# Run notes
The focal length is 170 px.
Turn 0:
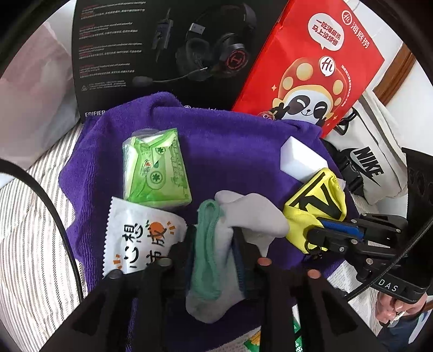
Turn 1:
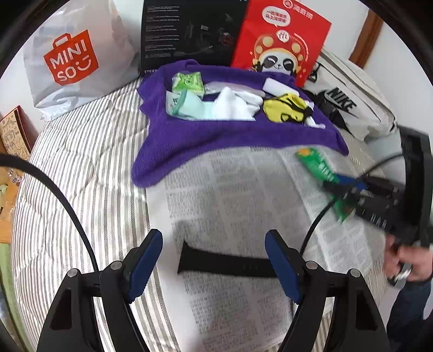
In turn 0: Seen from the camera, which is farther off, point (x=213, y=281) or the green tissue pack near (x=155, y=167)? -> The green tissue pack near (x=155, y=167).
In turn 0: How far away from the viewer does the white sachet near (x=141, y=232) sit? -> 10.3 cm.
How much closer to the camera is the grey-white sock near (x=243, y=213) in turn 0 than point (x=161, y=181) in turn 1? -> 6.2 cm.
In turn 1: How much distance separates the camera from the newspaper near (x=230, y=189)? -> 18.6 cm.
